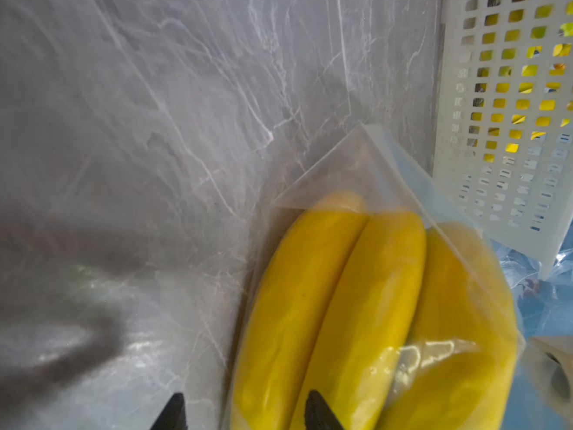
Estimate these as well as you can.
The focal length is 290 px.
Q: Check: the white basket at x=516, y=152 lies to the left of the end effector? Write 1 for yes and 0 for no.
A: 0
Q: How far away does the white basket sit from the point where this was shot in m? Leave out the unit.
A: 0.227
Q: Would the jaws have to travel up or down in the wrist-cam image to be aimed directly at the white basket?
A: up
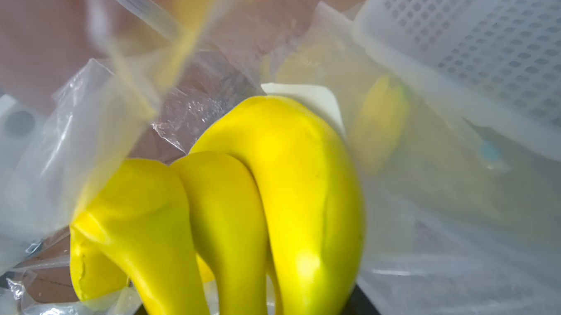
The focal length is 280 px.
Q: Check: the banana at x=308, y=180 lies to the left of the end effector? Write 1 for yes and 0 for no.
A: 0
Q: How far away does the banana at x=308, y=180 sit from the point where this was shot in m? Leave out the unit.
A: 0.074
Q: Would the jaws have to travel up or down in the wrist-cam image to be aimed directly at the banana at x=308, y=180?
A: up
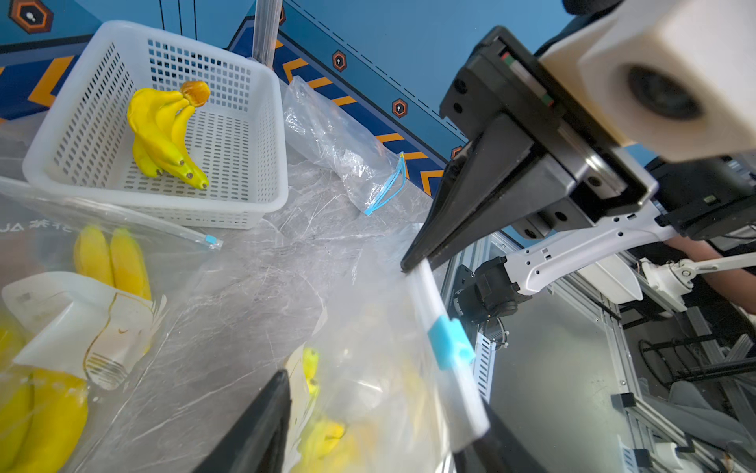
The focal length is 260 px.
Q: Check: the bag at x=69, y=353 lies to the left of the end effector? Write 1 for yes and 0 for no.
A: 1
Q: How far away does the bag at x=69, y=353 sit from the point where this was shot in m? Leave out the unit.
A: 0.202
